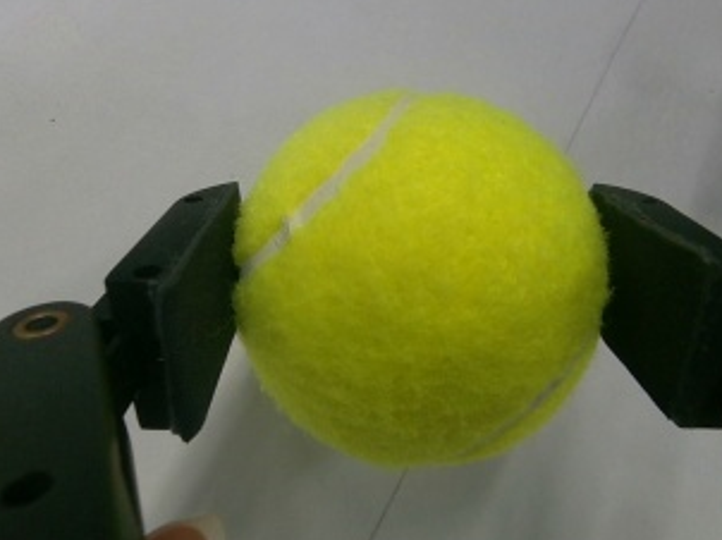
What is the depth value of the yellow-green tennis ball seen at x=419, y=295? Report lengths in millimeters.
79 millimeters
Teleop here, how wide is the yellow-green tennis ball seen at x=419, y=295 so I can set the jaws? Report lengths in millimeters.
64 millimeters
